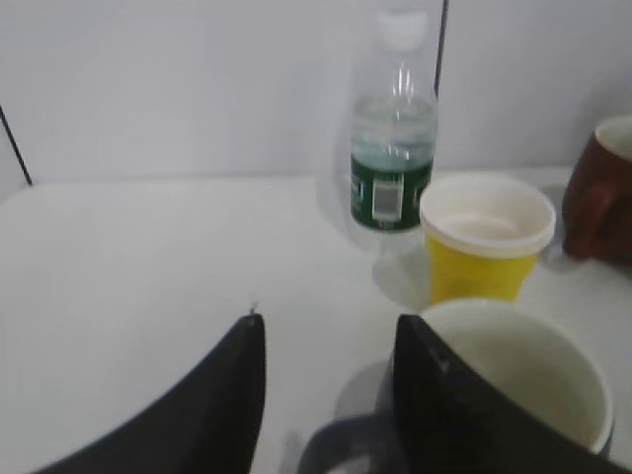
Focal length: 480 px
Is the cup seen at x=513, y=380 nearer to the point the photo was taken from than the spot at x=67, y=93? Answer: yes
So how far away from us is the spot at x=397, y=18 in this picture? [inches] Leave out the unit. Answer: 11.2
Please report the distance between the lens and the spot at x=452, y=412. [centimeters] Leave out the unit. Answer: 7.7
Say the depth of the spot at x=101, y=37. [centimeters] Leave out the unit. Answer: 41.0
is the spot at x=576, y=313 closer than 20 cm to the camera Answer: no
